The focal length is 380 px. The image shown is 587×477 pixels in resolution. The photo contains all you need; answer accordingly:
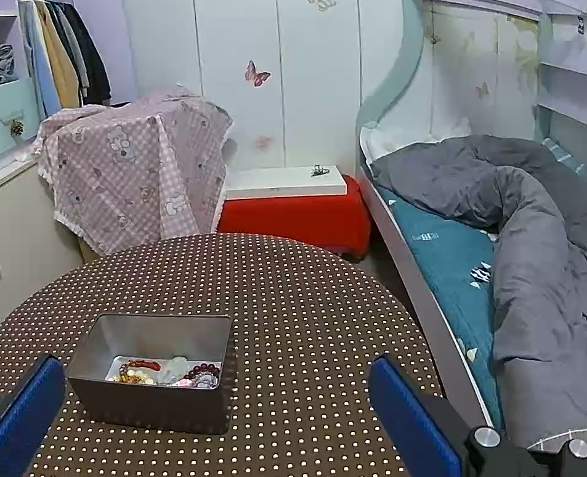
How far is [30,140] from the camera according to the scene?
3.662ft

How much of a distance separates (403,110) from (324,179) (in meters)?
0.567

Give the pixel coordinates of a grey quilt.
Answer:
(586,294)

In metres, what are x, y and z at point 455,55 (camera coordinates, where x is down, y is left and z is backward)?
(-0.923, -0.876, -1.675)

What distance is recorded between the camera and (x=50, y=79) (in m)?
1.143

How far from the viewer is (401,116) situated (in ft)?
5.971

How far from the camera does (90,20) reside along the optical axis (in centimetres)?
140.6

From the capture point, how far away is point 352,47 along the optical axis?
1.670 m

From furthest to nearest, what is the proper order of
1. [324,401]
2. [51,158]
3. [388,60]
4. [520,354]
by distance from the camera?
1. [388,60]
2. [51,158]
3. [520,354]
4. [324,401]

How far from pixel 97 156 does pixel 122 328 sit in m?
0.990

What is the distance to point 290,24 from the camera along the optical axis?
1605mm

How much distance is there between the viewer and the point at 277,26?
5.274 ft

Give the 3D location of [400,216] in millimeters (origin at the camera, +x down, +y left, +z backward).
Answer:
(-82, -392, -1347)

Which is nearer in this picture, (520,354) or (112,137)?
(520,354)

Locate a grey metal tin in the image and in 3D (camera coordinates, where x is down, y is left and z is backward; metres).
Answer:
(155, 402), at (0.137, 0.110, -0.280)

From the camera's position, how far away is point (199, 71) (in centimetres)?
168.0

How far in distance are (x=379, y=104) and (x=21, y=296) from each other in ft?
5.721

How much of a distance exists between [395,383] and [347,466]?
235 millimetres

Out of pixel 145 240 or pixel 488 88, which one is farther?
pixel 488 88
